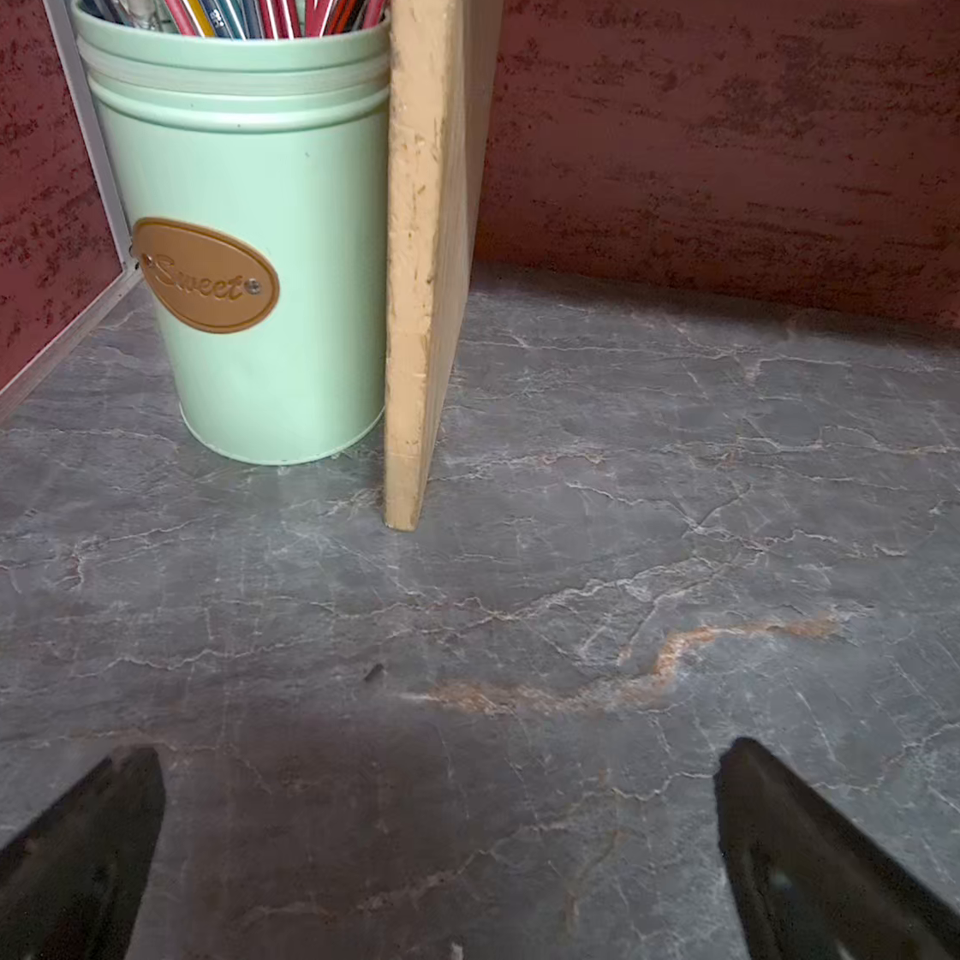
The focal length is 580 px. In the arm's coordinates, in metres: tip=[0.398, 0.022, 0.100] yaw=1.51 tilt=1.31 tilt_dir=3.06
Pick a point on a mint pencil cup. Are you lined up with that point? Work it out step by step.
Mint pencil cup: at (244, 127)
Going straight down, the gripper lands at: (409, 908)
Gap right in the picture ≈ -0.062 m
Gap up in the picture ≈ 0.151 m
Picture right, in the arm's axes = (cos(yaw), sin(yaw)) = (cos(1.51), sin(1.51)) = (0.061, 0.998)
Picture up, in the arm's axes = (-sin(yaw), cos(yaw)) = (-0.998, 0.061)
Move = gap right × picture right + gap up × picture up = -0.062 × (0.061, 0.998) + 0.151 × (-0.998, 0.061) = (-0.154, -0.053) m
Target = tip + move = (0.398, 0.022) + (-0.154, -0.053) = (0.244, -0.031) m
Length of the move = √((-0.154)² + (-0.053)²) = 0.163 m
Lined up (within 0.02 m)? 0.163 ≥ 0.02, so no
